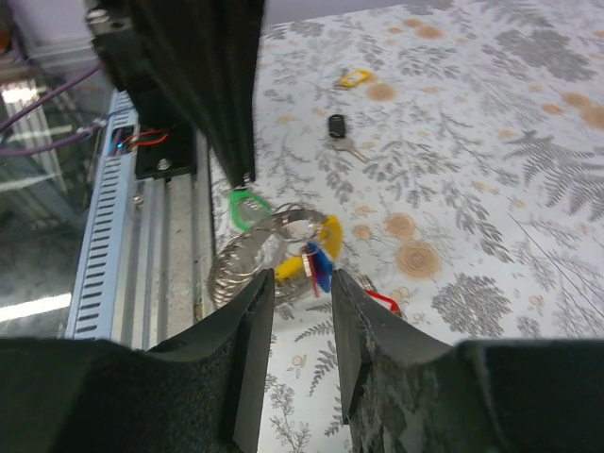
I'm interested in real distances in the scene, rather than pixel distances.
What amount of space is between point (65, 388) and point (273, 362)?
0.899 feet

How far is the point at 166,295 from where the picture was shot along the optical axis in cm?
33.2

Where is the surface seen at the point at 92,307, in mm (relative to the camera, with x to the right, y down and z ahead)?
(-192, 69, 329)

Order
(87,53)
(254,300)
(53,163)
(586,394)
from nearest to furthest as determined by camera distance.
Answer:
1. (586,394)
2. (254,300)
3. (53,163)
4. (87,53)

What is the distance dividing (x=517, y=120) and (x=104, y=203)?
490 mm

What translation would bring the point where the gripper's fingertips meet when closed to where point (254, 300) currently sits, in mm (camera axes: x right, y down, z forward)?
(-14, 2, -42)

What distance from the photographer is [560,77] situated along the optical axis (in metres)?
0.488

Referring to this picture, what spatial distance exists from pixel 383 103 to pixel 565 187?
0.229 metres

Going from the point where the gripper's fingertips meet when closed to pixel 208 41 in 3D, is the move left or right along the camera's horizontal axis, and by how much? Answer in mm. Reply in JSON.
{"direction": "left", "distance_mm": 35}

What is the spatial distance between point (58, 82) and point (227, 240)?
1.559ft

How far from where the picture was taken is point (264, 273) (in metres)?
0.137

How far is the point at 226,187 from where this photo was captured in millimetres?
408

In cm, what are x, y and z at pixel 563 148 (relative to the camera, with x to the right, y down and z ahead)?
(29.0, -9.2, 41.0)

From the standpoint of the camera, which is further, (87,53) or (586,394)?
(87,53)

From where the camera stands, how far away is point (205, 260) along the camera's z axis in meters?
0.352

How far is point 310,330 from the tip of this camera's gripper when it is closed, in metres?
0.168

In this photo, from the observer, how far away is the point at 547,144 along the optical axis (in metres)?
0.414

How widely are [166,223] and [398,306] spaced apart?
0.245 metres

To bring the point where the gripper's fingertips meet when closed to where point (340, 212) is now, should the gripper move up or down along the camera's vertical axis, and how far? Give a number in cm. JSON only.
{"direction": "up", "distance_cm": 3.7}

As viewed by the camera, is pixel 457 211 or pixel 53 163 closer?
pixel 457 211

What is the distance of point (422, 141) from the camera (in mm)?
431

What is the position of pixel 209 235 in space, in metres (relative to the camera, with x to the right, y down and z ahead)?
(-0.096, 0.005, 0.370)

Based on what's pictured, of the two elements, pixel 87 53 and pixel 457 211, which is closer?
pixel 457 211

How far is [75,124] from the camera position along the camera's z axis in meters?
0.496

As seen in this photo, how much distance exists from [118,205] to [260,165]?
6.36 inches

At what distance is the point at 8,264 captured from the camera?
363 millimetres

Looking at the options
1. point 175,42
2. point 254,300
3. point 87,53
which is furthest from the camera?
point 87,53
